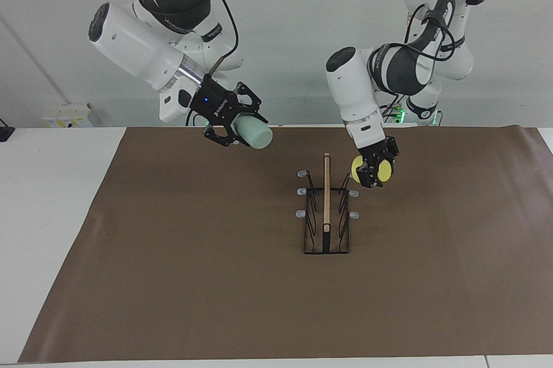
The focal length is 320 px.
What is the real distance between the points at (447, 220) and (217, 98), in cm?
75.8
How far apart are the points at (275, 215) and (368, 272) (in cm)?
33.0
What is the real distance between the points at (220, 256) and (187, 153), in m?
0.44
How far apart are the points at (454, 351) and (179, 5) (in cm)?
93.8
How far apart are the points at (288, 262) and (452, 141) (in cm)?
75.4
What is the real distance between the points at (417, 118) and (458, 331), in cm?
83.7
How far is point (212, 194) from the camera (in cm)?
105.6
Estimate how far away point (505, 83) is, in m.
1.88
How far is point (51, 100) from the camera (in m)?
1.82
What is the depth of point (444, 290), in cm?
88.4
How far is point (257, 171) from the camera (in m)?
1.11
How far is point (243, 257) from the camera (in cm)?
92.8
